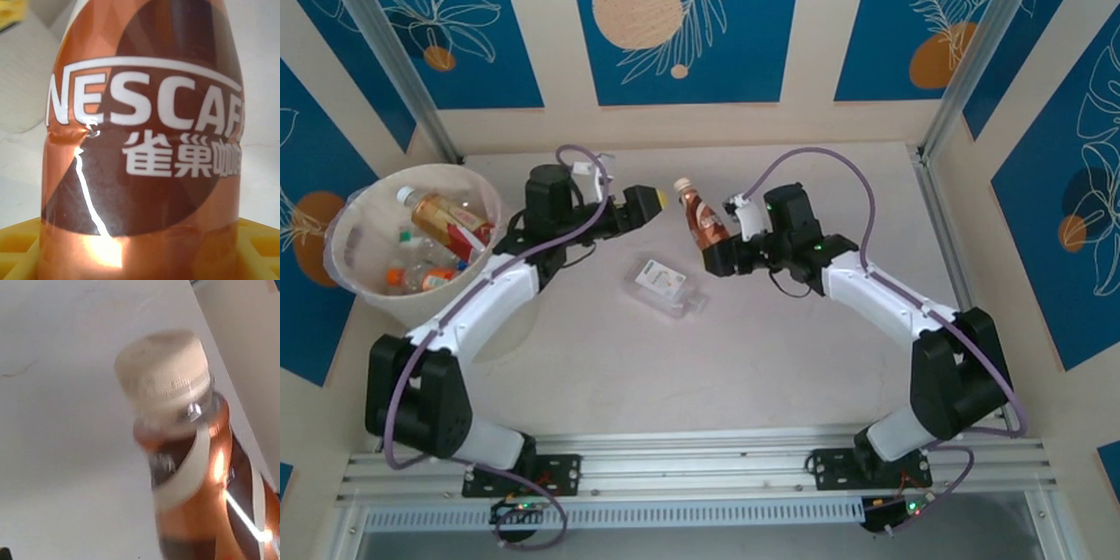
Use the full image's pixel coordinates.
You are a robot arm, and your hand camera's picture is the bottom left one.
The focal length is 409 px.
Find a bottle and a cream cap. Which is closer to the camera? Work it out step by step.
Bottle: pixel (209, 509), depth: about 15.4 cm
Cream cap: pixel (162, 368), depth: about 13.4 cm
Depths: 13.4 < 15.4
Closer to the camera: cream cap
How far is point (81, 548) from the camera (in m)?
0.369
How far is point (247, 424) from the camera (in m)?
0.730
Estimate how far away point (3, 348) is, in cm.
38.3
